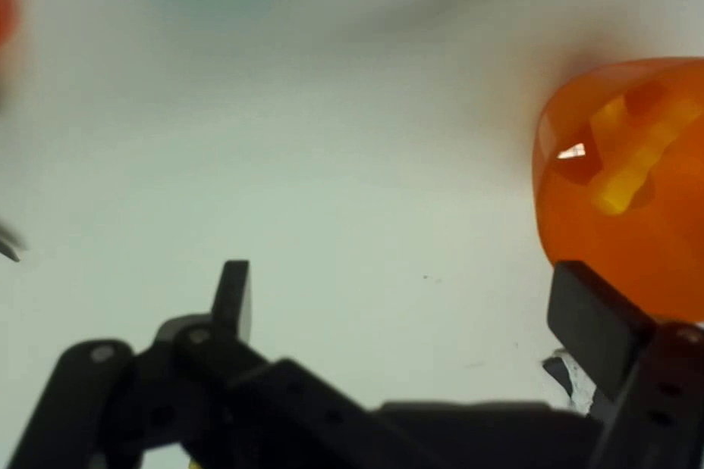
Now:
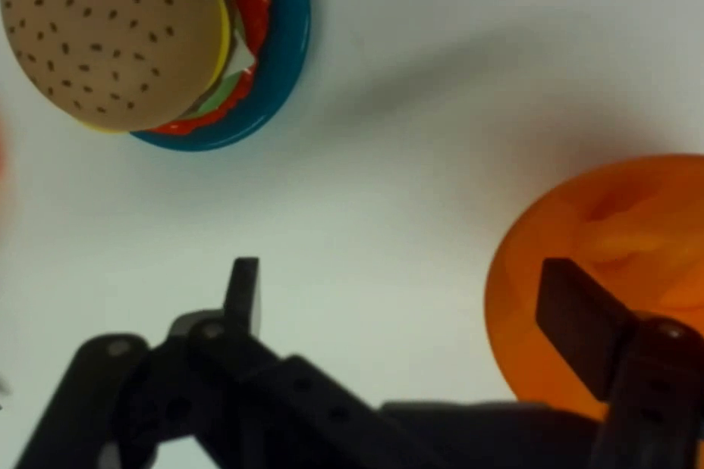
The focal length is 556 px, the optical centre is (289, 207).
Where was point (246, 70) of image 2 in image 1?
out of view
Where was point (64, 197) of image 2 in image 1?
[79, 50]
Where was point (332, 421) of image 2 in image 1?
on the gripper
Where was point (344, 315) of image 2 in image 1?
[344, 165]
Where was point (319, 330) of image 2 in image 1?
[320, 180]
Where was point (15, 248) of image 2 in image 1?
[32, 103]
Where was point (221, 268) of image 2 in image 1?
[229, 120]
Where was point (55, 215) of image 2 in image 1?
[71, 69]
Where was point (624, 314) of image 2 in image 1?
on the gripper
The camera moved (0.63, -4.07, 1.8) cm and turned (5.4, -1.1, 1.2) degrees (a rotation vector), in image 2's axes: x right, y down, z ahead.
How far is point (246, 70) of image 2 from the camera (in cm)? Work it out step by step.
Match in image 1: out of view, so can't triangulate
Estimated depth ≈ 18.2 cm
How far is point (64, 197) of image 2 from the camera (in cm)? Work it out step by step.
Match in image 1: (79, 50)
Lens distortion: small
Corrected for the turn = (79, 50) rotated by (-5.4, 1.1, -1.2) degrees = (93, 110)
Parallax in y = 110 - 197 = -87 px
Pixels from centre = 110 - 207 = -97 px
Depth = (focal length * move down - pixels from centre * move ahead) / parallax = (556 * (-4.07) - (-97) * 1.8) / (-87) = (-2262.92 - (-174.6)) / (-87) = -2088.32 / (-87) = 24.0 cm
